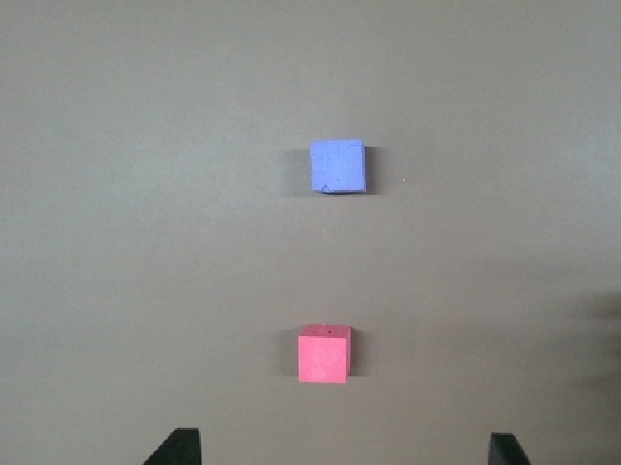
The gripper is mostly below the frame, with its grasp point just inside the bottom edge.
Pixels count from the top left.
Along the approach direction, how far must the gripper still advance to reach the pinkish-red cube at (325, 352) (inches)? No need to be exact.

17 in.

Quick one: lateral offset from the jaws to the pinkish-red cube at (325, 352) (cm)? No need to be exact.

Left by 5 cm.

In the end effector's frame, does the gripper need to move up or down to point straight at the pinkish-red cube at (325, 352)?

Down.

